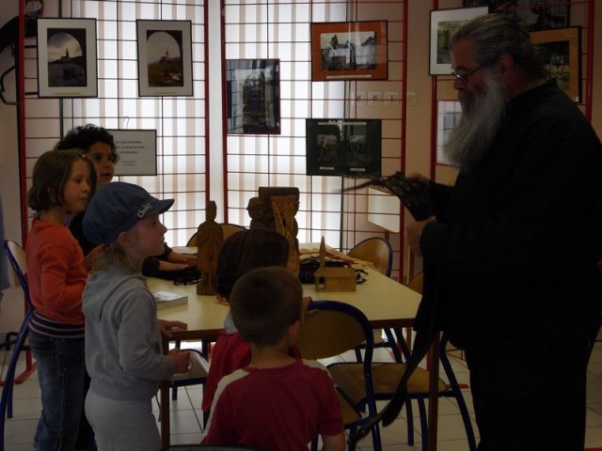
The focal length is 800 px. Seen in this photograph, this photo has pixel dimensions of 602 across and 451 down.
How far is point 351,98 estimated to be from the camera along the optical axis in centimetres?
594

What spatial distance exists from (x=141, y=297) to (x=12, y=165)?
342cm

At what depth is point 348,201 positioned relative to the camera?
6.06 m

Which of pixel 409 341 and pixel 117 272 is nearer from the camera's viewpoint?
pixel 117 272

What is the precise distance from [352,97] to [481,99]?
3.89 m

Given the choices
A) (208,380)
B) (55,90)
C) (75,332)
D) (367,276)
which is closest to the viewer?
(208,380)

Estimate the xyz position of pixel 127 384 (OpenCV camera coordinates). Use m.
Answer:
(-0.49, 0.45, 2.26)

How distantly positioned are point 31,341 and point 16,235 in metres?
2.68

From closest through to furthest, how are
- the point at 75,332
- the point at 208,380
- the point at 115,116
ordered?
the point at 208,380, the point at 75,332, the point at 115,116

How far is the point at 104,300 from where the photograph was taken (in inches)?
88.3

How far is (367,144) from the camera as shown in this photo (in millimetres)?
4941

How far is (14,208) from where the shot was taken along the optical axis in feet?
17.4

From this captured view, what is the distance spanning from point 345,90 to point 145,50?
1.67m

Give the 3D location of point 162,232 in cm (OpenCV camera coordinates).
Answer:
(-42, 2, 239)

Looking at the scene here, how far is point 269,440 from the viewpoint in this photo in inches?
69.7

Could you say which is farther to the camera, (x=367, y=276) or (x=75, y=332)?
(x=367, y=276)

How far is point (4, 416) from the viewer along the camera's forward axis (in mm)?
3453

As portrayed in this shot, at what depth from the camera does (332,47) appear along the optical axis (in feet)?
16.1

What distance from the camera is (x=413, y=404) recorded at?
4.17 meters

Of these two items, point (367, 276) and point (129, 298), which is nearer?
point (129, 298)

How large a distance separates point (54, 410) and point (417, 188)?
1.52m

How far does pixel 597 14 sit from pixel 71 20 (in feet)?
11.4

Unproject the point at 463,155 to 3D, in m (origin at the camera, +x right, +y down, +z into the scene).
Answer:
(0.44, -0.19, 2.17)
